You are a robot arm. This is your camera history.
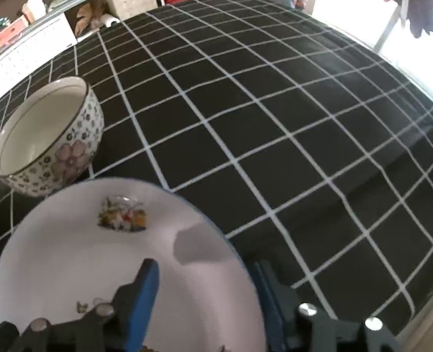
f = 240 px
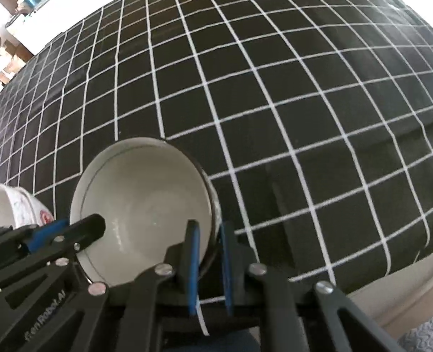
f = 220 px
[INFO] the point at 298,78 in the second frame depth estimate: 18 cm.
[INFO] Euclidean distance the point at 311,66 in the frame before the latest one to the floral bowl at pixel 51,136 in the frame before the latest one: 27 cm.
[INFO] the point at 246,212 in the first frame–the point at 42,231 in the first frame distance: 14 cm.
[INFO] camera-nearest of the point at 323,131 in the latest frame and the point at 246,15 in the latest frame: The point at 323,131 in the latest frame.
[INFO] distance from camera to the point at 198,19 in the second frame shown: 23 cm.
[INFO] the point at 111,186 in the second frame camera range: 15 cm.
